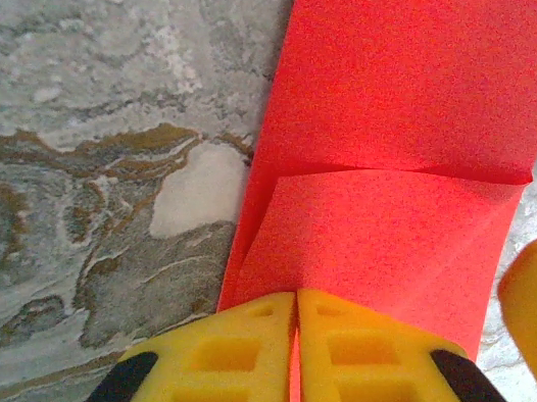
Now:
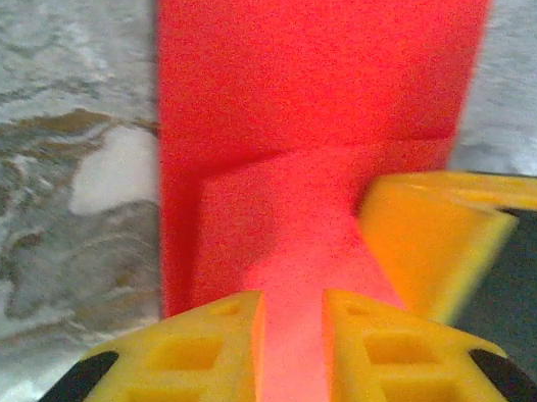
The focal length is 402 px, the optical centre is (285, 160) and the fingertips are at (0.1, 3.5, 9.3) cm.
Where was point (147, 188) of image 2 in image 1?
[227, 208]
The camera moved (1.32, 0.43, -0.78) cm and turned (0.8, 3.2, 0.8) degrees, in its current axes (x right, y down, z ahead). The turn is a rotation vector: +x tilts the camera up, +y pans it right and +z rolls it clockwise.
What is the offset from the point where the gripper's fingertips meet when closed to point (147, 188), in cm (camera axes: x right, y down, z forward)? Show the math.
Same point in image 1: (227, 208)
Lens distortion: small
Without the rotation = (227, 208) rotated by (-0.8, -3.2, -0.8) degrees = (204, 215)
Shift in x = 204 − 147 = 57 px
Pixels from centre = 204 − 285 = -81 px
Depth = (focal length × move right − pixels from centre × move ahead) / shift = (402 × 1.32 − (-81) × (-0.78)) / 57 = (530.64 − 63.18) / 57 = 467.46 / 57 = 8.2 cm
Right of the camera = (x − centre x) × depth / focal length = (147 − 285) × 8.2 / 402 = -2.8 cm
Down from the camera = (y − centre y) × depth / focal length = (188 − 160) × 8.2 / 402 = 0.6 cm
Offset = (right, down, depth) − fingertips = (-2.8, 0.6, 8.2) − (0.1, 3.5, 9.3) = (-2.9, -2.9, -1.1) cm
Between the fingers? no
